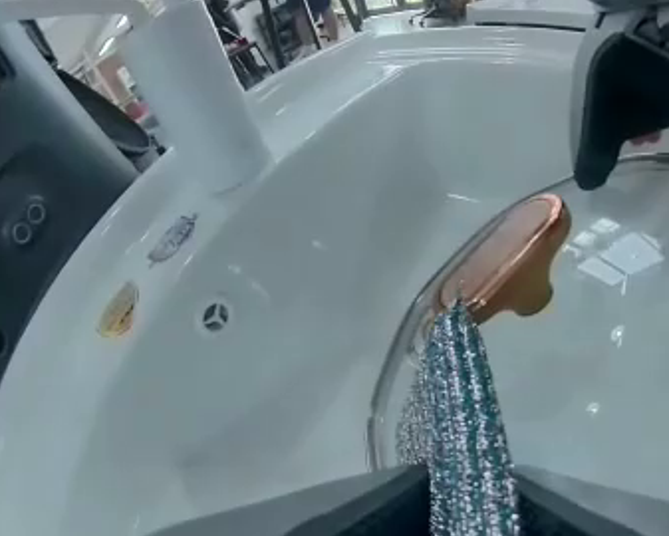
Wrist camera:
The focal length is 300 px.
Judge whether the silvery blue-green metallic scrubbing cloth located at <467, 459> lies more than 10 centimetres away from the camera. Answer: no
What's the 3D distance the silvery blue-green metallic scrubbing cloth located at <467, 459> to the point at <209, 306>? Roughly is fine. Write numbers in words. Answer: seventeen centimetres
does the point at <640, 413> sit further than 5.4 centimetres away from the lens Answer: yes
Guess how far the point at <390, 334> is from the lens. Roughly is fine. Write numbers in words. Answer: twenty-eight centimetres
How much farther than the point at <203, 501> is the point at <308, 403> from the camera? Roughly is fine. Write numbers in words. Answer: nine centimetres
